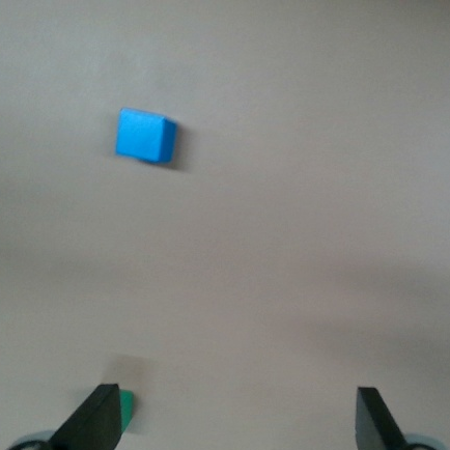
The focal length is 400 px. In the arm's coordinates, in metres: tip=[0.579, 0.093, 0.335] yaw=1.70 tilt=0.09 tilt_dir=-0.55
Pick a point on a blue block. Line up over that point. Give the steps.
Blue block: at (145, 134)
Spot straight below the gripper: (272, 248)
Offset right in the picture ≈ -0.129 m
Offset up in the picture ≈ 0.133 m
Picture right, in the arm's axes = (cos(yaw), sin(yaw)) = (cos(1.70), sin(1.70)) = (-0.129, 0.992)
Picture up, in the arm's axes = (-sin(yaw), cos(yaw)) = (-0.992, -0.129)
Move = offset right · picture right + offset up · picture up = -0.129 · (-0.129, 0.992) + 0.133 · (-0.992, -0.129) = (-0.115, -0.145) m
Goal = tip + move = (0.579, 0.093) + (-0.115, -0.145) = (0.464, -0.052) m
Length of the move = √((-0.115)² + (-0.145)²) = 0.185 m
Lined up to begin with (within 0.02 m)? 0.185 ≥ 0.02, so no
